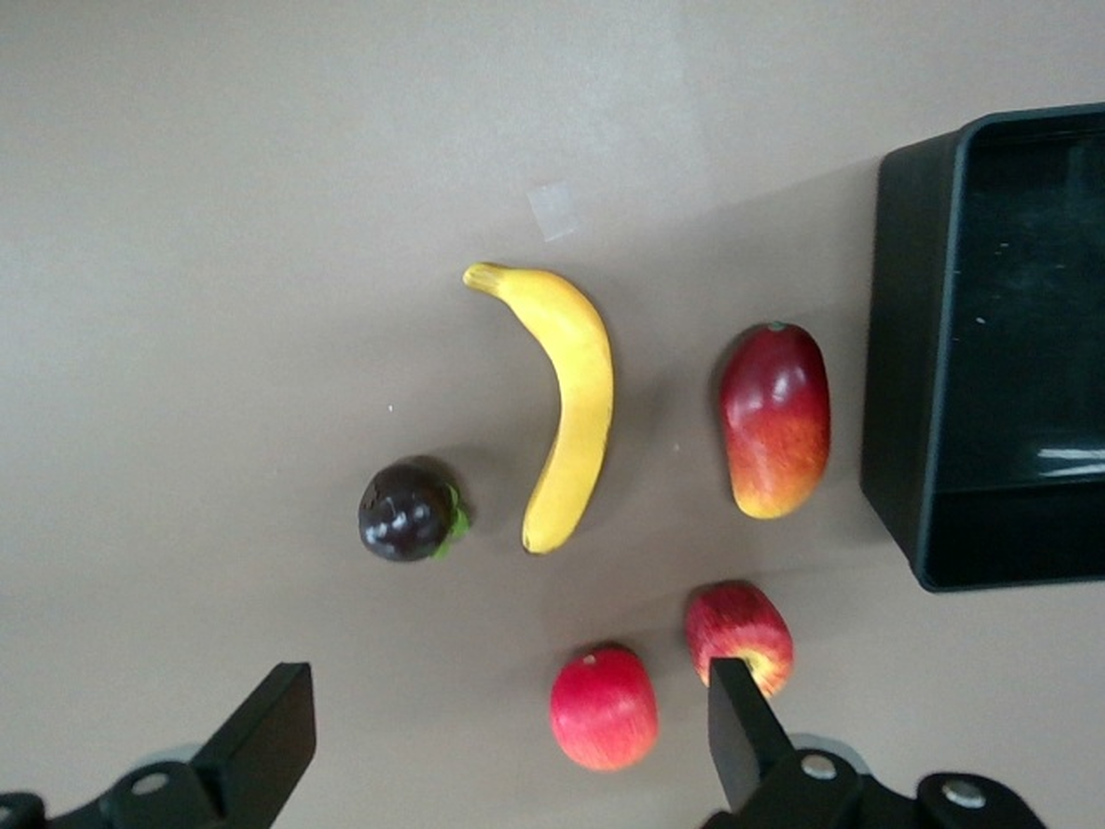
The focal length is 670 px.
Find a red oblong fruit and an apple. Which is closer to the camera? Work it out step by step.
Red oblong fruit: pixel (772, 380), depth ≈ 37.3 cm
Apple: pixel (605, 721), depth ≈ 44.1 cm
Compare the depths: 37.3 < 44.1
Closer: red oblong fruit
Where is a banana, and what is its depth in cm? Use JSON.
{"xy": [549, 306], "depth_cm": 38.3}
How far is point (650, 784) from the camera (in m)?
0.540
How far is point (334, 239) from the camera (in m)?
0.402
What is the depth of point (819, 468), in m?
0.397
